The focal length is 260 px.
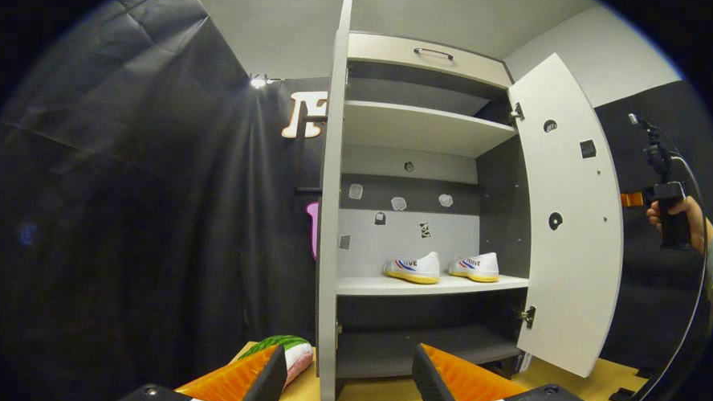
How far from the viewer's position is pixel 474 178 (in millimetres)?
812

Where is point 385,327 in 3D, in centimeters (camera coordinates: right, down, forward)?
(8.6, 40.3, 63.7)

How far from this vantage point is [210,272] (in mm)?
803

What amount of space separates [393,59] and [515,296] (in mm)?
727

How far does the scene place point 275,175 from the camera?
103.6 centimetres

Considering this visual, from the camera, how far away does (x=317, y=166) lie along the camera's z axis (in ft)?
3.389

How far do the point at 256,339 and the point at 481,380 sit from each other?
1.167 meters

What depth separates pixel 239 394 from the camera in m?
0.071

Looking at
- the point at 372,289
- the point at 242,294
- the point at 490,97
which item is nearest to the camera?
the point at 372,289

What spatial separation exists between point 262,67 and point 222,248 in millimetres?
1013

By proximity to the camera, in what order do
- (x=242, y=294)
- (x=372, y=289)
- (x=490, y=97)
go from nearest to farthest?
(x=372, y=289), (x=490, y=97), (x=242, y=294)

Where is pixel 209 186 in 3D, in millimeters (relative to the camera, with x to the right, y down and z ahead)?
(-539, -74, 841)

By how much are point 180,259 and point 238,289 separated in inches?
15.28

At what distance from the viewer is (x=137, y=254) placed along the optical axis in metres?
0.436

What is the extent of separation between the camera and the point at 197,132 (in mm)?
708

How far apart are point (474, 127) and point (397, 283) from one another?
470 millimetres

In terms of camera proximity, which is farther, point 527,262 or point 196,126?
point 196,126

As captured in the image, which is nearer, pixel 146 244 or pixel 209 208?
pixel 146 244

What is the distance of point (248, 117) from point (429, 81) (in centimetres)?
81.5

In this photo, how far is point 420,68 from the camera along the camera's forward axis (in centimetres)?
56.8

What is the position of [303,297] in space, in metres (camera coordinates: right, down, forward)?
(-0.225, 0.458, 0.986)

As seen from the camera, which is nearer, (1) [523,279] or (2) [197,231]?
(1) [523,279]

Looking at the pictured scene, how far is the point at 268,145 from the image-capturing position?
1.052m
